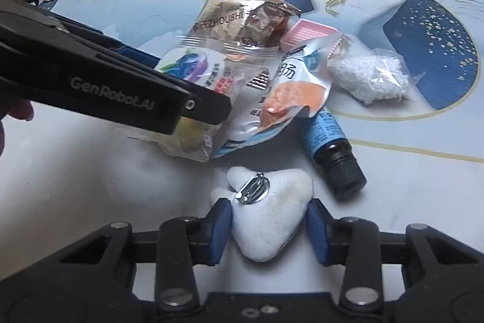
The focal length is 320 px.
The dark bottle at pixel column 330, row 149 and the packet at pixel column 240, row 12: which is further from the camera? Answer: packet
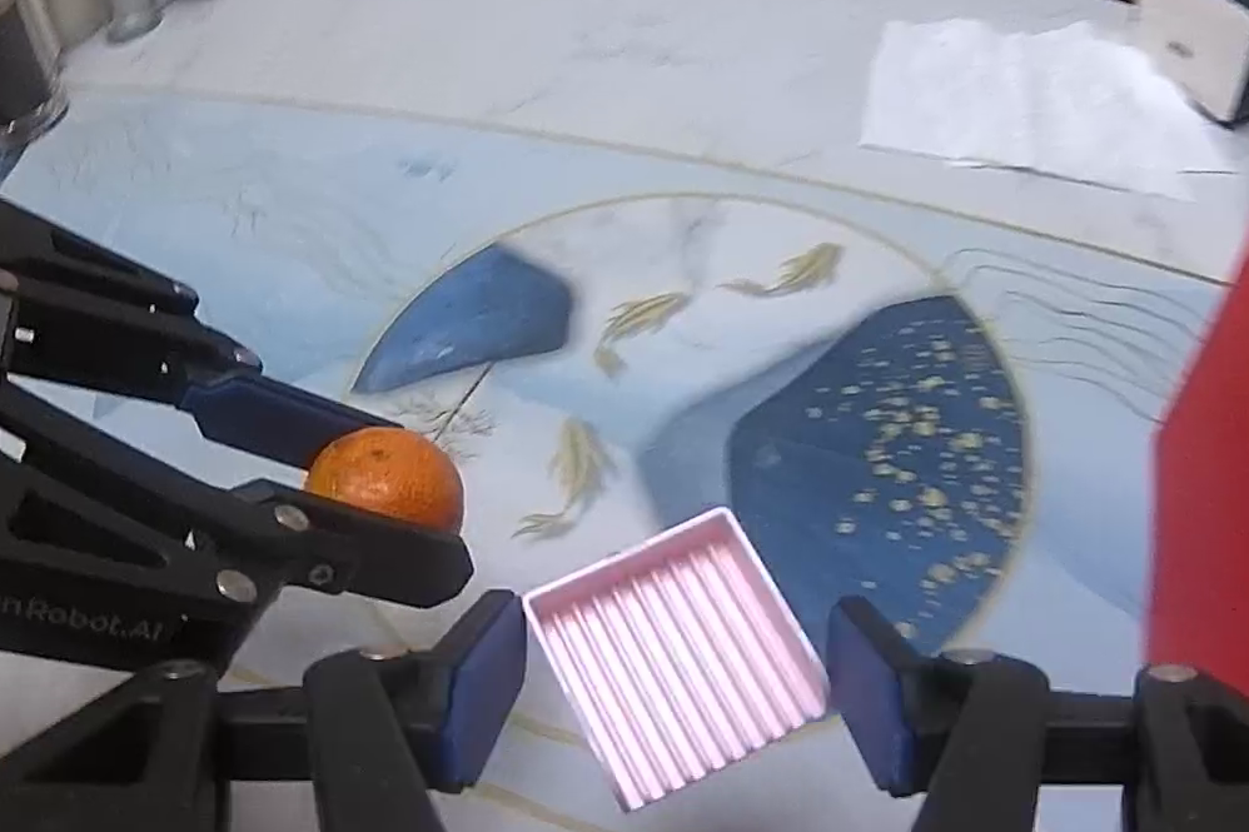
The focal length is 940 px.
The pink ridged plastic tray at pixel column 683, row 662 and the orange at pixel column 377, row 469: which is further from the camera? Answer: orange
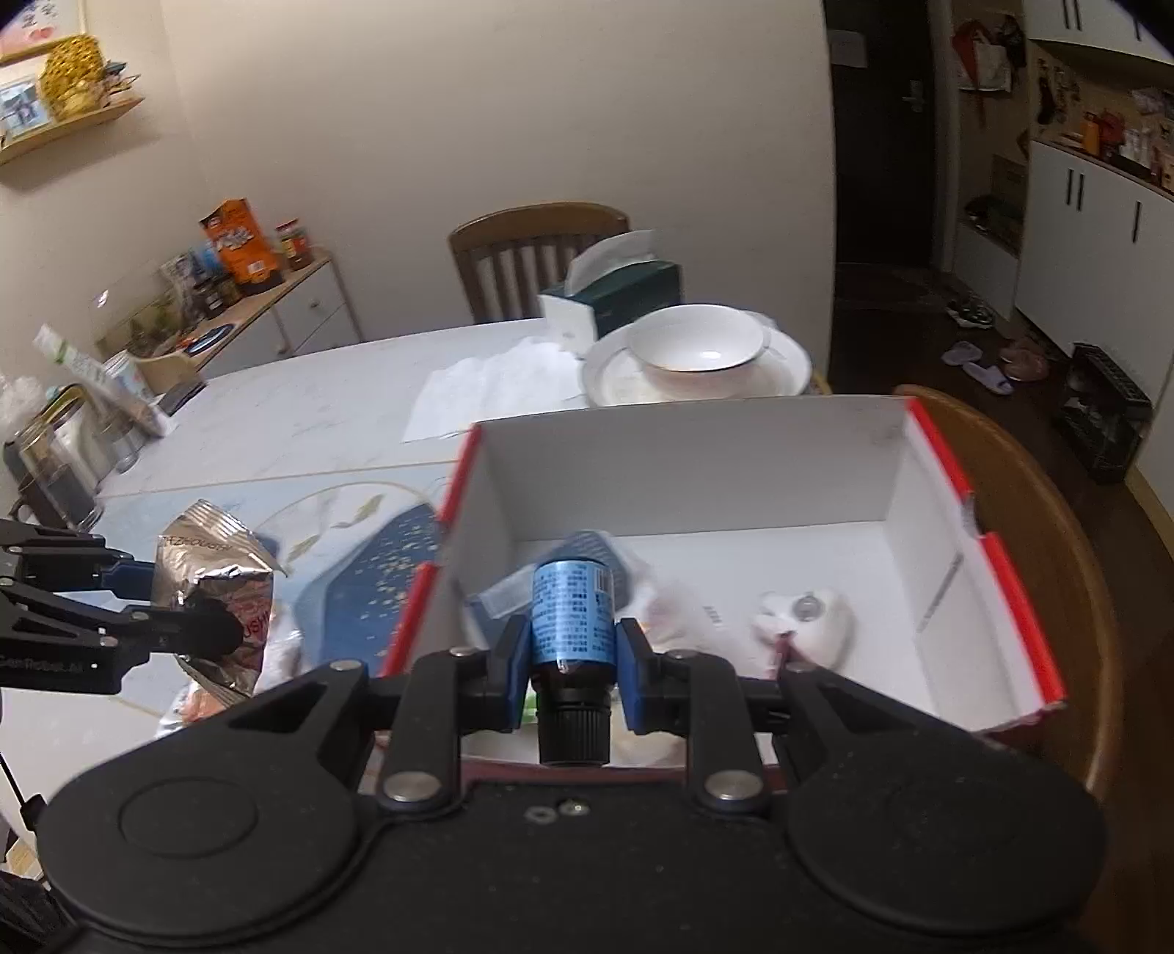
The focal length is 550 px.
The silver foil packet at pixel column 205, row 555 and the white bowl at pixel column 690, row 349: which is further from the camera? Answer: white bowl
